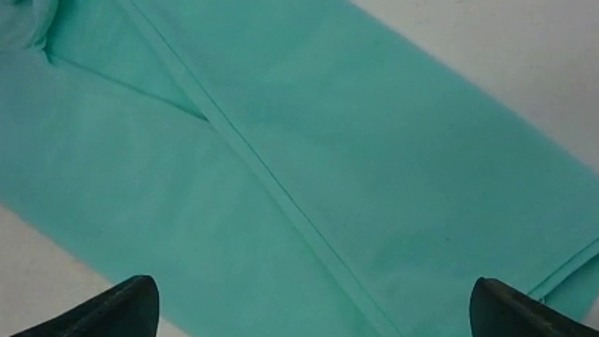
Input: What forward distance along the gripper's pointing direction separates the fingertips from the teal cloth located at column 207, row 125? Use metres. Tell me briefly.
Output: It's 0.184 m.
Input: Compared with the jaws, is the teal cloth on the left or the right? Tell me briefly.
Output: Left, I think.
